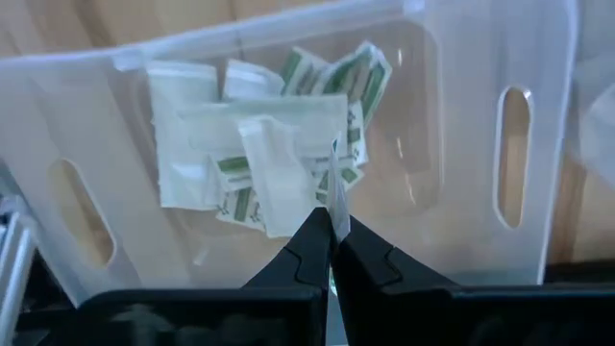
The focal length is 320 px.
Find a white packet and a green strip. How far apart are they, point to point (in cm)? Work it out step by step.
White packet: at (282, 183), depth ≈ 17.8 cm
Green strip: at (235, 163), depth ≈ 17.7 cm
Offset across the image ≈ 2.9 cm
Depth offset = 17.8 - 17.7 = 0.1 cm
Straight-line distance = √(offset across the image² + depth offset²) = √(2.9² + 0.1²) = 2.9 cm
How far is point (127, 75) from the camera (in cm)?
17.7
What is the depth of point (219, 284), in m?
0.232
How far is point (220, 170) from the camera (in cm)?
18.0
